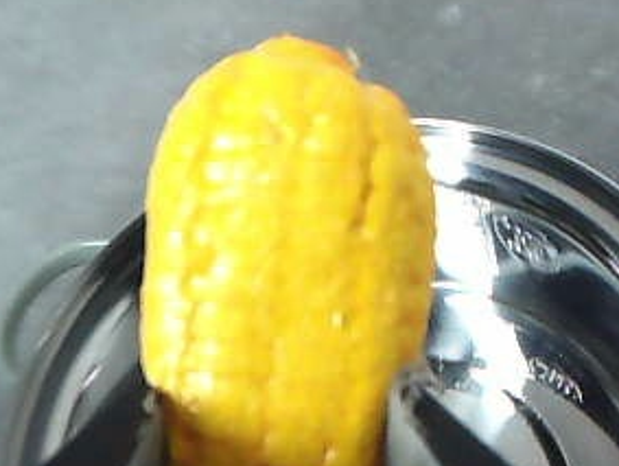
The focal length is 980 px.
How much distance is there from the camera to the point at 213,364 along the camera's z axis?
0.121 metres

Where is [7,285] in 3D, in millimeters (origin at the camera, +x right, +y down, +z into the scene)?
(-170, 30, 552)

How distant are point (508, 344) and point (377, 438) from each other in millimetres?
240

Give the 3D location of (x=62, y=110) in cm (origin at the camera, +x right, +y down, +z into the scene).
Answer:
(-15.8, -7.8, 62.5)

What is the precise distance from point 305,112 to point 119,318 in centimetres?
24.6

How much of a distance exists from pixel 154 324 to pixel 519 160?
0.727 feet

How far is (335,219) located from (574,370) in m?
0.240

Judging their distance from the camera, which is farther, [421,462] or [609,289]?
[609,289]

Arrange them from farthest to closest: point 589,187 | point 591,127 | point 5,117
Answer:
point 5,117, point 591,127, point 589,187

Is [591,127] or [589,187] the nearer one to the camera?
[589,187]

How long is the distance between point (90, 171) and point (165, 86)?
0.073 meters

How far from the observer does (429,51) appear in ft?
1.862

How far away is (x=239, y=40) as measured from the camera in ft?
2.031

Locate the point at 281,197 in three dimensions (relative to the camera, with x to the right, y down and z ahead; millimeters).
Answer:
(-3, -4, 120)

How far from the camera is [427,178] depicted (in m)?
0.130

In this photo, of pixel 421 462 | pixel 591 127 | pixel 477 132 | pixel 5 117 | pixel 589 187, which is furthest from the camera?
pixel 5 117

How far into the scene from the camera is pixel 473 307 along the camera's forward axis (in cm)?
35.9

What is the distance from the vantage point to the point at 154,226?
0.415 feet

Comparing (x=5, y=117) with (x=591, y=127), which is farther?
(x=5, y=117)

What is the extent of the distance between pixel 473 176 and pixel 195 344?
8.85 inches

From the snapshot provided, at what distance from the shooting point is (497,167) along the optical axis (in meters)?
0.328

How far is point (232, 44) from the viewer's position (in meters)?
0.618

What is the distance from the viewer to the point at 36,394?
1.119 ft
